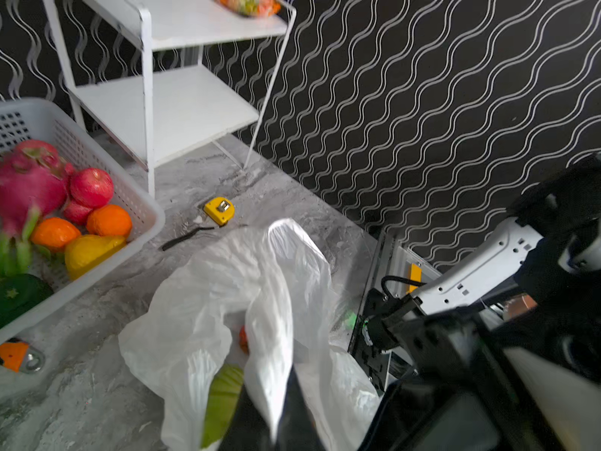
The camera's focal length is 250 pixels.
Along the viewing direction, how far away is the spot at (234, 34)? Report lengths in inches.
13.1
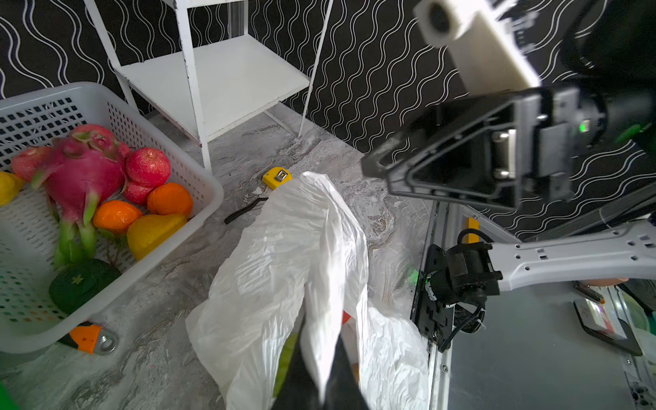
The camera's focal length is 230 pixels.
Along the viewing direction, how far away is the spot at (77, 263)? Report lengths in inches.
12.0
